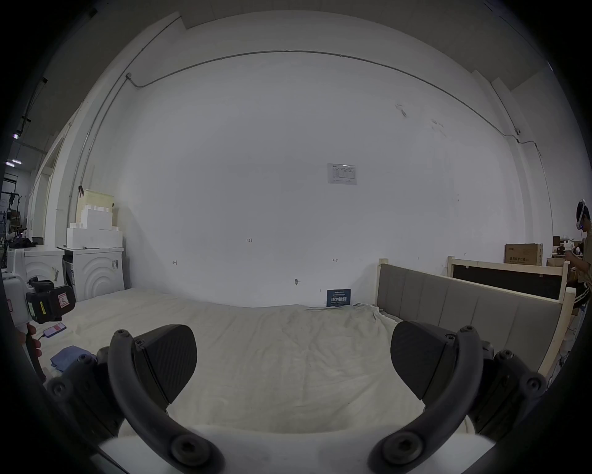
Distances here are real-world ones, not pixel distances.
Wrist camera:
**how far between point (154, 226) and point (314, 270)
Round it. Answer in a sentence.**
It comes to 5 feet.

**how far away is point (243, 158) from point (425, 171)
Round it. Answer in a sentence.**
That's roughly 5 feet.

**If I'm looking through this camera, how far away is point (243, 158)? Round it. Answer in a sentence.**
I'd say 4 feet.

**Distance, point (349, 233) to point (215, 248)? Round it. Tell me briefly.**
3 feet

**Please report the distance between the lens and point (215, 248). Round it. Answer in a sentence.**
The depth is 4 feet.

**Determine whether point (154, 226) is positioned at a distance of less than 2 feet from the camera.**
No.

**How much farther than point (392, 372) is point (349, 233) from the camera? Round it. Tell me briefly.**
Roughly 3 feet farther from the camera.

